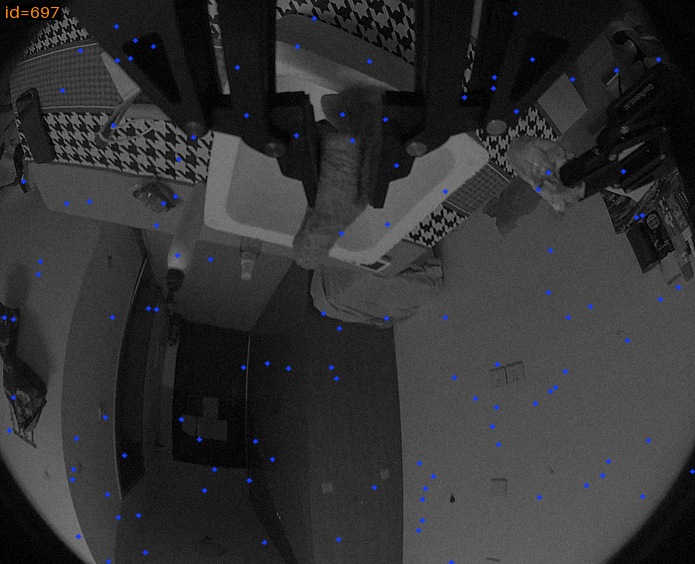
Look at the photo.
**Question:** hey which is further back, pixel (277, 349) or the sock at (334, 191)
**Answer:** Pixel (277, 349).

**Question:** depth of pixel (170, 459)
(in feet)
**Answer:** 7.3 feet.

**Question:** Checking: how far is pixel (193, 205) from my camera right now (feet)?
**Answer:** 1.1 feet.

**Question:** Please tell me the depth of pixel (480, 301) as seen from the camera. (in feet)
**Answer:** 3.7 feet.

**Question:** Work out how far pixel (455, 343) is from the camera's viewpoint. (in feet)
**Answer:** 4.0 feet.

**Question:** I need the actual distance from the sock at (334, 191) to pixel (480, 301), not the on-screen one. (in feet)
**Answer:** 4.0 feet.

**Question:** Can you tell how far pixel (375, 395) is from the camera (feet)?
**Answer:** 4.6 feet.

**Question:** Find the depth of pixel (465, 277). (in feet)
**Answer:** 4.1 feet.

